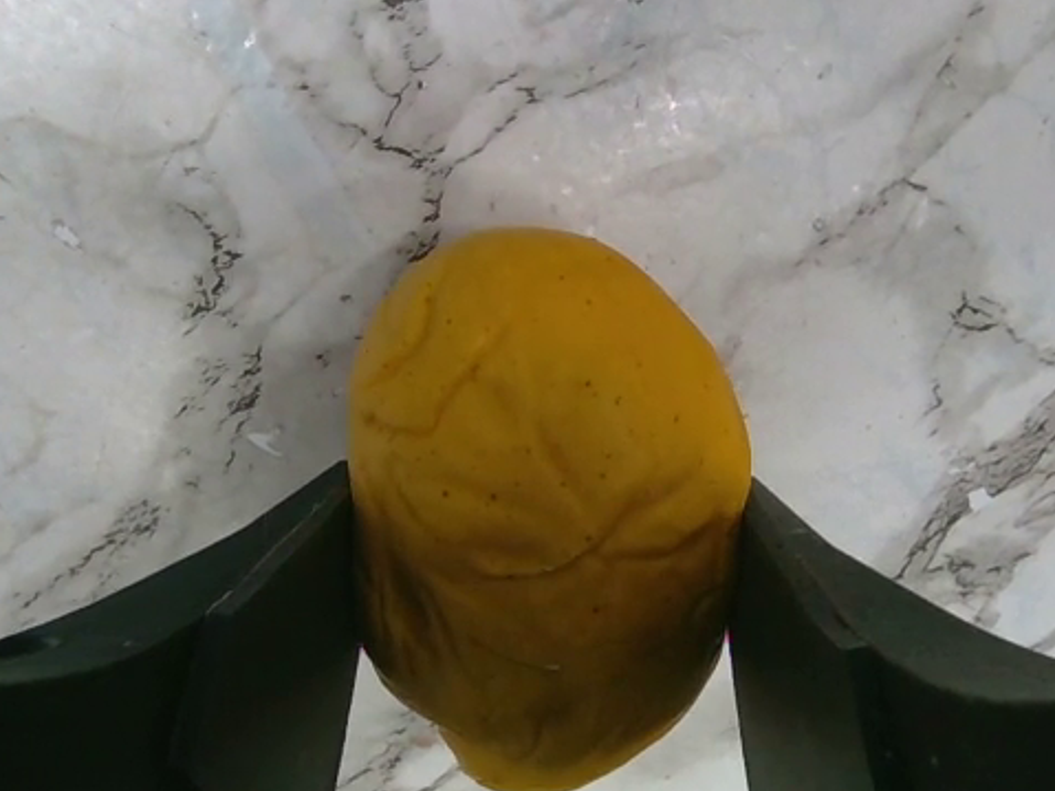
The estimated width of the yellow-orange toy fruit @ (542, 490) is 57 mm.
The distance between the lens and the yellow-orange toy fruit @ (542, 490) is 112 mm.
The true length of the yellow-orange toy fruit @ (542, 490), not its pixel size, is 82 mm.
